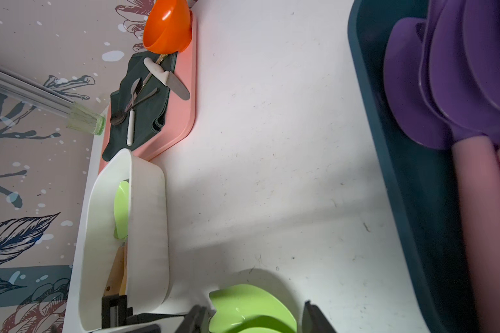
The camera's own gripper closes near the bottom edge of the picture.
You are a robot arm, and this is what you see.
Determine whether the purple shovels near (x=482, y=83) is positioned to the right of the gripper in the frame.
Yes
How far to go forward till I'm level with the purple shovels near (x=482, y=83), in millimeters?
66 mm in the pointing direction.
